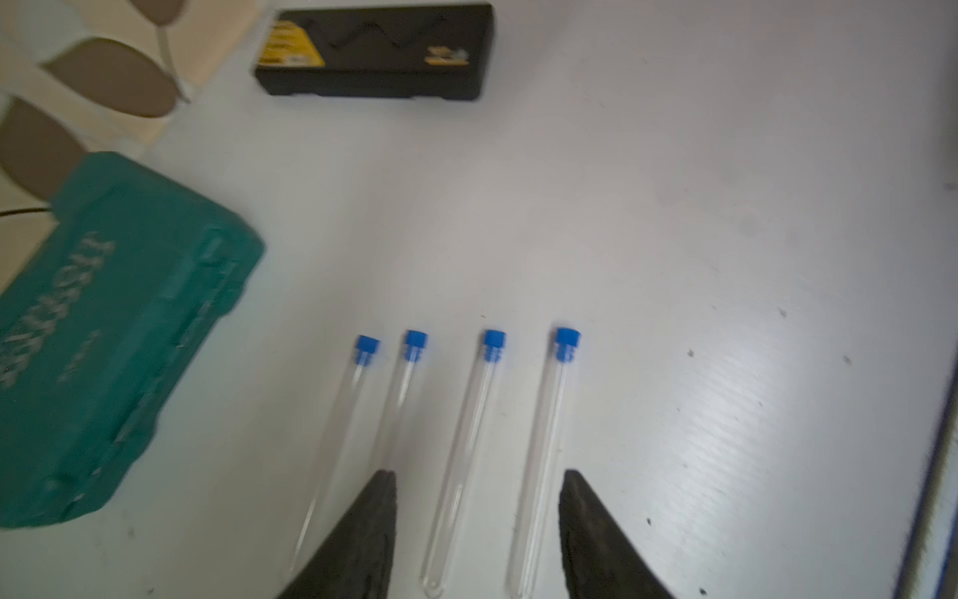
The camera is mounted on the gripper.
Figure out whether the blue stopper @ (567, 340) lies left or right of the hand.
Right
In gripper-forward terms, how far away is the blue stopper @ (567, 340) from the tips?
13.5 cm
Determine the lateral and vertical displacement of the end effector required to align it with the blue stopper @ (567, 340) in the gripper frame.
6.2 cm to the right, 4.3 cm down
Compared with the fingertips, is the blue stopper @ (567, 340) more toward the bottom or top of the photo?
Top
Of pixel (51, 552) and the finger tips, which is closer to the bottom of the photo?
Pixel (51, 552)
